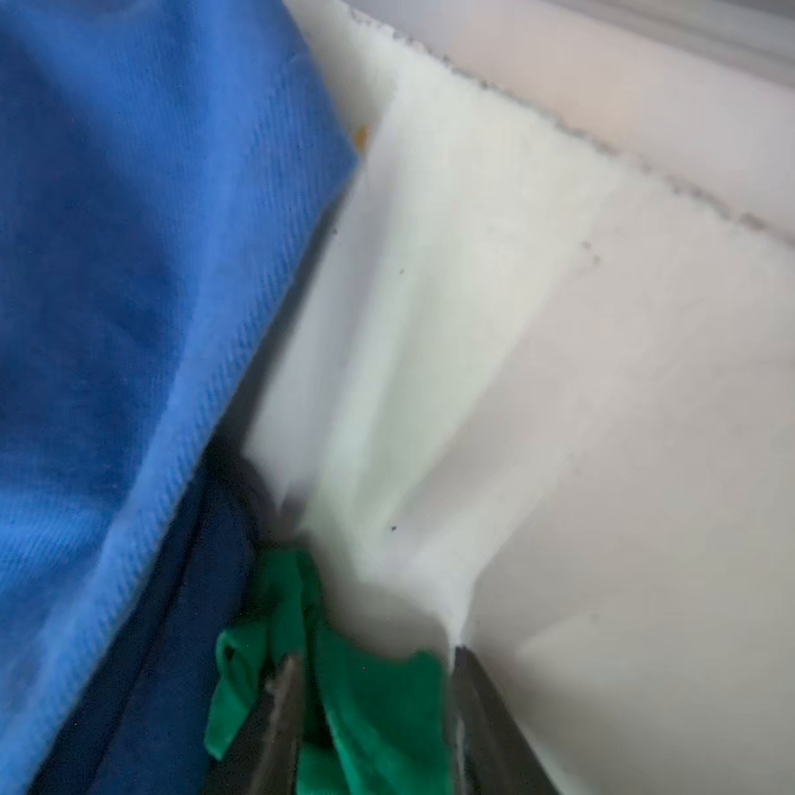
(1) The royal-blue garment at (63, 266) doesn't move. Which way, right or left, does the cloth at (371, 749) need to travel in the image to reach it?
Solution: left
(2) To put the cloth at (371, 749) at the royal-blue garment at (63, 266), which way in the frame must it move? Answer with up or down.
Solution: up
